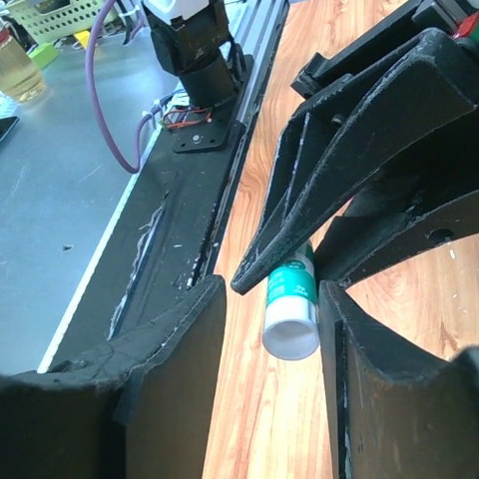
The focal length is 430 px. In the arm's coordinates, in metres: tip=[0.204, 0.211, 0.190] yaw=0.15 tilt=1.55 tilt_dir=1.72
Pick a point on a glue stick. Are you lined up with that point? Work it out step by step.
Glue stick: at (290, 329)
Spot straight below the gripper: (346, 427)
Error right in the picture: about 0.006 m (measured parallel to the ground, though from here the point appears left of the landing spot)
Error up in the picture: about -0.015 m (measured parallel to the ground, though from here the point appears above the landing spot)
Picture right, in the arm's axes = (cos(yaw), sin(yaw)) = (cos(0.15), sin(0.15)) = (0.989, 0.149)
Picture up, in the arm's axes = (-sin(yaw), cos(yaw)) = (-0.149, 0.989)
Move = error right * picture right + error up * picture up = 0.006 * (0.989, 0.149) + (-0.015) * (-0.149, 0.989) = (0.008, -0.014) m
Goal = tip + move = (0.204, 0.211) + (0.008, -0.014) = (0.212, 0.197) m
Distance to move = sqrt(0.008^2 + (-0.014)^2) = 0.016 m
Lined up (within 0.02 m)? 0.016 < 0.02, so yes
